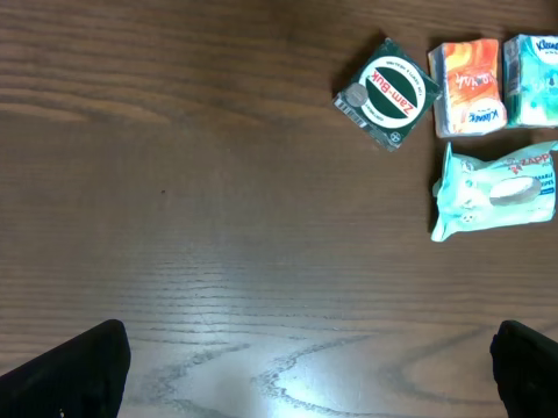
The distance of the orange pack @ (463, 63) from the green ointment box @ (391, 93) is about 2.5 inches.
Based on the photo, the length of the orange pack is estimated at 2.8 inches.
The green ointment box measures 2.4 inches across.
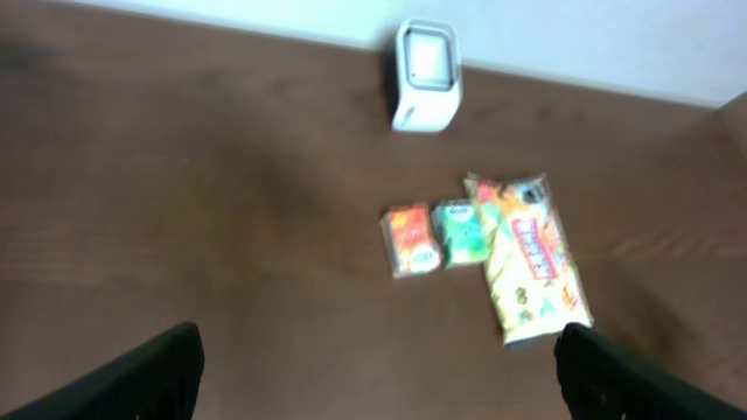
The distance of the yellow wipes packet @ (538, 298) from the pale green packet @ (458, 229) is about 4.8 inches.
Based on the photo, the length of the pale green packet @ (458, 229) is estimated at 3.1 inches.
